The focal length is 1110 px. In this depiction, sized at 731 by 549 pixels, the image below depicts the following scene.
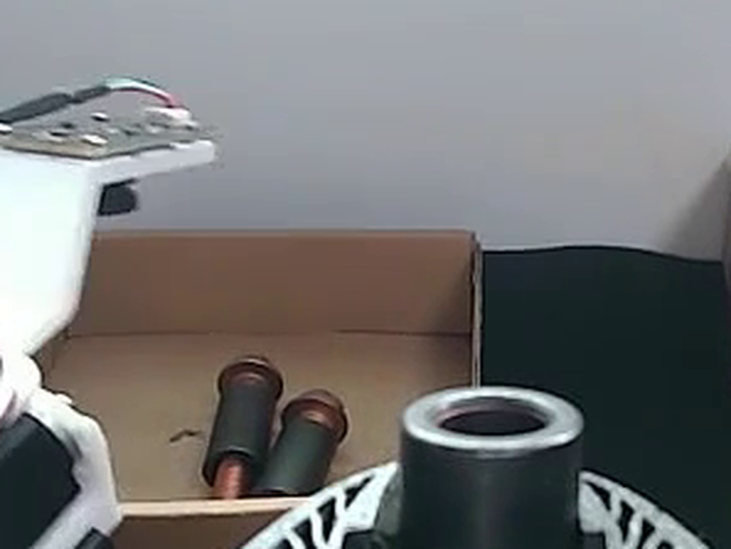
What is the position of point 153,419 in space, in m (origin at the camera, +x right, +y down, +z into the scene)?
(-0.069, 0.048, 0.383)

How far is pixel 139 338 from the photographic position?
43.1cm

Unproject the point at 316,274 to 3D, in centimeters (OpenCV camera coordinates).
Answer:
(-1.8, 0.0, 41.5)

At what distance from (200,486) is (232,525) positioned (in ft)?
0.234

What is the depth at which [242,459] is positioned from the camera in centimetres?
33.3

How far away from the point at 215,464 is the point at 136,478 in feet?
0.117

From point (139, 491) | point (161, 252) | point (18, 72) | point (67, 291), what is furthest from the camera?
point (18, 72)

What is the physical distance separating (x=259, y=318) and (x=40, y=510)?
19.4 cm

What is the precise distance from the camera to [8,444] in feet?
0.742

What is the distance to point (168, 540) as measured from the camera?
282 millimetres

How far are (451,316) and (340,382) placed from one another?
51mm

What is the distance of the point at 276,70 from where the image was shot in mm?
467

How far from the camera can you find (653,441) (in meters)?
0.355

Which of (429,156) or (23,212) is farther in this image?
(429,156)

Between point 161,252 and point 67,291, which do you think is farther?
point 161,252

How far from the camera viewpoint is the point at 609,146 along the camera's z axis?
17.93 inches

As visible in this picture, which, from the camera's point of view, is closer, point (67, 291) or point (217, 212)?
point (67, 291)

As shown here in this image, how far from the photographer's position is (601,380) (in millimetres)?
390

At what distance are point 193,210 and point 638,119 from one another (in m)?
0.197

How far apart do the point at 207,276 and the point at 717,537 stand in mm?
205

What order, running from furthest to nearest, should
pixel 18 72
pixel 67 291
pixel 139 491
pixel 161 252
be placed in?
pixel 18 72
pixel 161 252
pixel 139 491
pixel 67 291

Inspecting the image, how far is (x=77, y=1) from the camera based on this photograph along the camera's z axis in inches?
18.52

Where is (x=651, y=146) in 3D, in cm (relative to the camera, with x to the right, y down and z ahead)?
(11.7, -5.3, 45.2)
